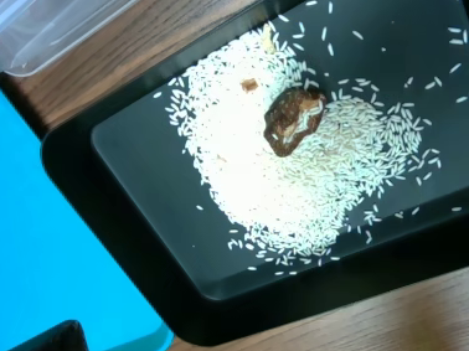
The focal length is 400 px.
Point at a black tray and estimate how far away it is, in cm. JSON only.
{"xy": [113, 159], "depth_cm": 28.3}
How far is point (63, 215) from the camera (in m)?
0.312
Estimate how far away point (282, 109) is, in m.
0.237
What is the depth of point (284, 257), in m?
0.301
